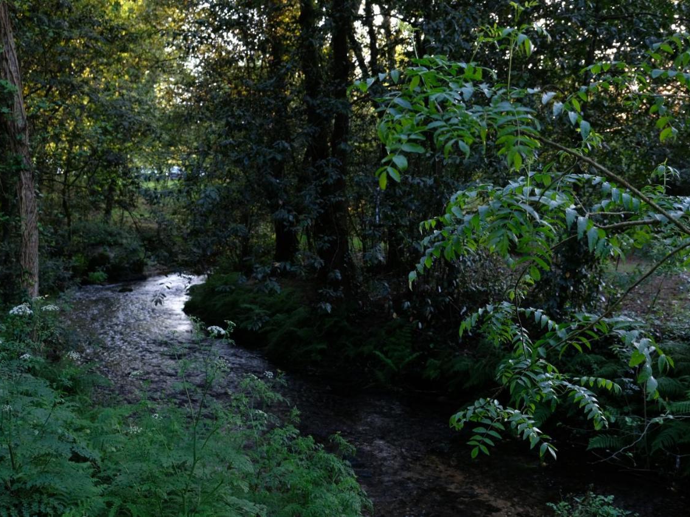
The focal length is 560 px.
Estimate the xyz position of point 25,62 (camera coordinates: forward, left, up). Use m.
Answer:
(10.69, 6.20, 3.80)

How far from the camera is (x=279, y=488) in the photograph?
5136 mm

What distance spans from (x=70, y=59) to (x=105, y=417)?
9.03 metres

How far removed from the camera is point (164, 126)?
14452 mm

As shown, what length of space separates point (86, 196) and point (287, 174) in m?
5.34

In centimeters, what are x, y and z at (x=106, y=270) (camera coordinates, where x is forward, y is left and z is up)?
(1885, 815, -41)

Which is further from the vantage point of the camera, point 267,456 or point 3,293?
point 3,293

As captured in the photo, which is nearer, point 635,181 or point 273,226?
point 635,181

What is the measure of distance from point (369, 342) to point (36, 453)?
7.75 metres

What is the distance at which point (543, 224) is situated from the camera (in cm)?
236

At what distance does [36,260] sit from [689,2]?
1091 centimetres

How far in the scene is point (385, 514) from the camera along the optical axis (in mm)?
5968

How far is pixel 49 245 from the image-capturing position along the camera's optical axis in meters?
10.9

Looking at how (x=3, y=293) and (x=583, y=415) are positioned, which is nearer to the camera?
(x=583, y=415)

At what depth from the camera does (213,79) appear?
10.7m

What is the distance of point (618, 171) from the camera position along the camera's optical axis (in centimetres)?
909

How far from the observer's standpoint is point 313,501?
4.66 m

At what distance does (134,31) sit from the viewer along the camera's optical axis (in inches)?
501

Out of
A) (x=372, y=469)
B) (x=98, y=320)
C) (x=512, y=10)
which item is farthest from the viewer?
(x=98, y=320)

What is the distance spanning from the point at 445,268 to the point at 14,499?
7.66 m

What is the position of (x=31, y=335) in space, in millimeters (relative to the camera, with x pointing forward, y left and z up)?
(8464, 4810, -1176)

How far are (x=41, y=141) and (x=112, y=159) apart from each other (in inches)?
61.2

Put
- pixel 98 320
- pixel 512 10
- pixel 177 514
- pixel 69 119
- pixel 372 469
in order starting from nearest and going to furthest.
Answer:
pixel 177 514 → pixel 372 469 → pixel 512 10 → pixel 69 119 → pixel 98 320
